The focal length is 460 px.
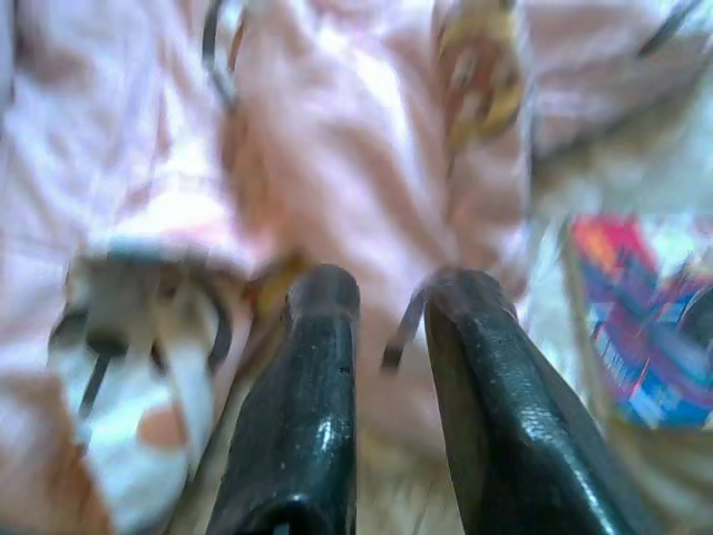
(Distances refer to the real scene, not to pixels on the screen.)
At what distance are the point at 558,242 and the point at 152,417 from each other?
0.28 metres

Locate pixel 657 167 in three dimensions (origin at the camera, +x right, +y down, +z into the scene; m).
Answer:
(0.237, -0.077, 0.349)

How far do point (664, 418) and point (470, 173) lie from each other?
193 mm

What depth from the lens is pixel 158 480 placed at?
22.1 cm

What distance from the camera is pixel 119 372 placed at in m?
0.21

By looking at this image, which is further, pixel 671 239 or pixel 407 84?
pixel 671 239

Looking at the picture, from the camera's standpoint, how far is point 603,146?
0.35m

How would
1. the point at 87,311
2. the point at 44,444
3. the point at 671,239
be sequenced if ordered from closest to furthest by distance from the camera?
the point at 87,311, the point at 44,444, the point at 671,239

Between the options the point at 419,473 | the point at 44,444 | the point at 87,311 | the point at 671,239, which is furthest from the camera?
the point at 671,239

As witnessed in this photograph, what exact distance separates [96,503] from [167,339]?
8.9 cm

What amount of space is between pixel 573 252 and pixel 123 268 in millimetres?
281

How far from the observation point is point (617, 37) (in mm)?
308

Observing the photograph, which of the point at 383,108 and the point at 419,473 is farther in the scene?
the point at 419,473

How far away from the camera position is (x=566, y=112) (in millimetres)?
304

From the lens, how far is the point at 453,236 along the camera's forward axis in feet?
0.83

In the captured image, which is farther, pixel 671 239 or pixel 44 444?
pixel 671 239

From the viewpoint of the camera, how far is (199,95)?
32.9 cm

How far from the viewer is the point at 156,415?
22.2 cm

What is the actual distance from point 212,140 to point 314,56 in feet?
0.30

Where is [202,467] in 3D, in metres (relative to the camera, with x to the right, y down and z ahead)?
(-0.094, 0.121, 0.265)

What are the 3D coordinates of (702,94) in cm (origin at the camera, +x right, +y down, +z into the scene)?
(29.4, -14.6, 37.8)

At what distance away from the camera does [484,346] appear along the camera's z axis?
65 mm

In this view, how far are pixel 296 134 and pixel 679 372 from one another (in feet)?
0.91
